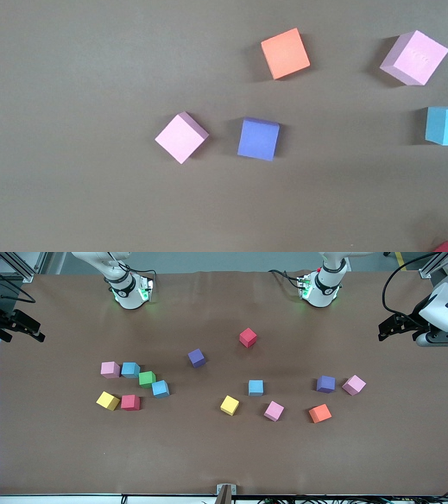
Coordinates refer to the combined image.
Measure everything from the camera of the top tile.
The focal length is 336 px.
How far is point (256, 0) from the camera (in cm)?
56.9
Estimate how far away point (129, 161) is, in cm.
63.8
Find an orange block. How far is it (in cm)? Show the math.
Position in the image: (286, 53)
Endpoints: (277, 34), (292, 73)
Size in the image = √((292 - 277)² + (73 - 34)²) = 42 px
True size ≈ 6.4 cm
Distance = focal length × true size / size in the image = 336 × 6.4 / 42 = 51.2 cm
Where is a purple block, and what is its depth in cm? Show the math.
Position in the image: (258, 139)
Endpoints: (255, 158), (262, 120)
Size in the image = √((262 - 255)² + (158 - 120)²) = 39 px
True size ≈ 6.3 cm
Distance = focal length × true size / size in the image = 336 × 6.3 / 39 = 54.3 cm
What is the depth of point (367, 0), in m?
0.560
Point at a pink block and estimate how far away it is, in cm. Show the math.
Position in the image: (182, 137)
Endpoints: (168, 124), (195, 150)
Size in the image = √((195 - 168)² + (150 - 124)²) = 37 px
True size ≈ 6.2 cm
Distance = focal length × true size / size in the image = 336 × 6.2 / 37 = 56.3 cm
